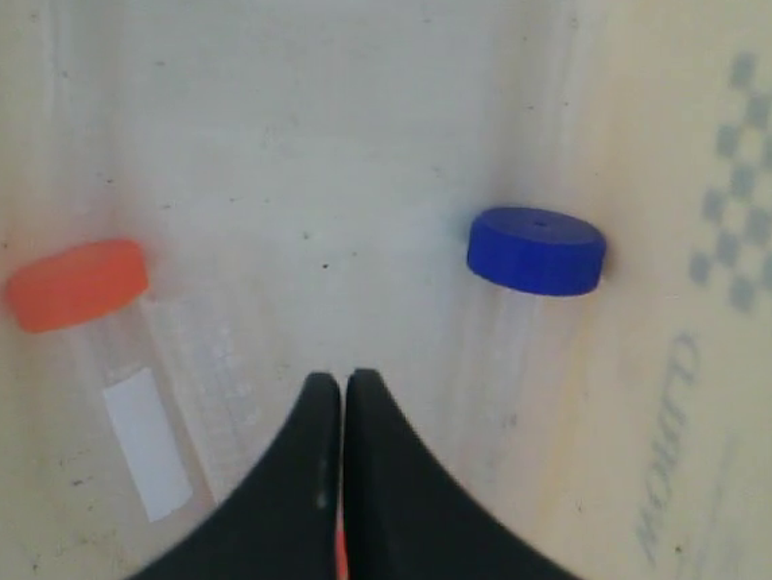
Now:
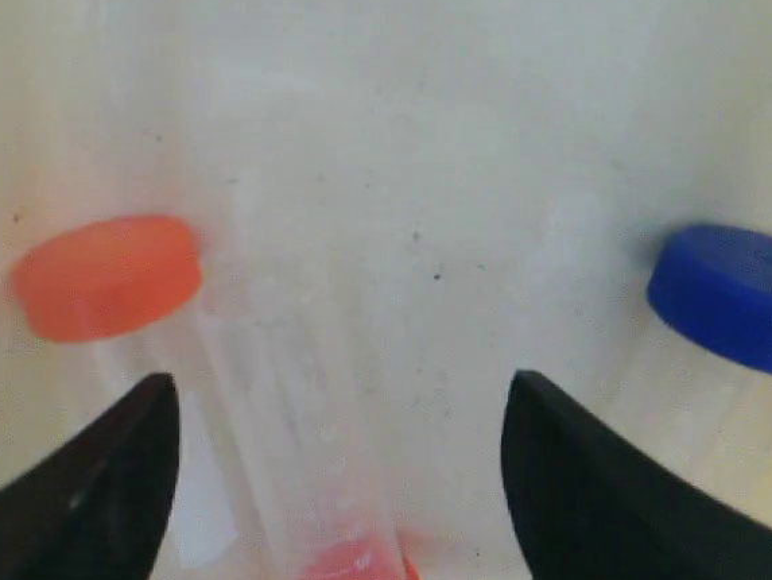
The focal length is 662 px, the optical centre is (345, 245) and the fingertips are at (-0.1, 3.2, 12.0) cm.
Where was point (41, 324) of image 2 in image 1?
[26, 321]
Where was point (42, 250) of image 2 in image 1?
[27, 267]
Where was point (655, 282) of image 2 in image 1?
[470, 250]
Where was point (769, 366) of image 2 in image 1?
[549, 290]
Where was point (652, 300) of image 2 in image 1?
[469, 262]
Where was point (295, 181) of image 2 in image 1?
[215, 203]
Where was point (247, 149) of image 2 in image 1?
[178, 182]
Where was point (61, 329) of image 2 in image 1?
[42, 323]
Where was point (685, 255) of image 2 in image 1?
[486, 227]
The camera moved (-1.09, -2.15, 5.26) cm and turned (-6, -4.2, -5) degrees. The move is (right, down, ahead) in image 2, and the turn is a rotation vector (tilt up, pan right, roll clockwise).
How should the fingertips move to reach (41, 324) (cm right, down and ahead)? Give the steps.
In image 1: (26, 321)
Lens distortion: small
With the camera's turn undone = (26, 321) rotated by (6, 4.2, 5) degrees = (83, 225)
Disparity in y = 225 − 324 = -99 px
Pixels from centre = 225 − 245 = -20 px
Depth = (focal length × move down − pixels from centre × move ahead) ÷ disparity = (662 × (-2.15) − (-20) × 5.26) ÷ (-99) = (-1423.3 − (-105.2)) ÷ (-99) = -1318.1 ÷ (-99) = 13.3 cm
Right of the camera = (x − centre x) × depth ÷ focal length = (41 − 345) × 13.3 ÷ 662 = -6.1 cm
Down from the camera = (y − centre y) × depth ÷ focal length = (324 − 245) × 13.3 ÷ 662 = 1.6 cm
From the fingertips = (right, down, depth) − fingertips = (-6.1, 1.6, 13.3) − (-0.1, 3.2, 12.0) = (-6.0, -1.6, 1.3) cm
Between the fingers? no
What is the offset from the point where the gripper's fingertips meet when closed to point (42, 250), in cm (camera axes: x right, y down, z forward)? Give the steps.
In image 1: (27, 267)
Lens distortion: small
With the camera's turn undone = (27, 267) rotated by (6, 4.2, 5) degrees = (86, 173)
Disparity in y = 173 − 250 = -77 px
Pixels from centre = 173 − 245 = -72 px
Depth = (focal length × move down − pixels from centre × move ahead) ÷ disparity = (662 × (-2.15) − (-72) × 5.26) ÷ (-77) = (-1423.3 − (-378.72)) ÷ (-77) = -1044.58 ÷ (-77) = 13.6 cm
Right of the camera = (x − centre x) × depth ÷ focal length = (42 − 345) × 13.6 ÷ 662 = -6.2 cm
Down from the camera = (y − centre y) × depth ÷ focal length = (250 − 245) × 13.6 ÷ 662 = 0.1 cm
From the fingertips = (right, down, depth) − fingertips = (-6.2, 0.1, 13.6) − (-0.1, 3.2, 12.0) = (-6.1, -3.1, 1.6) cm
Between the fingers? no
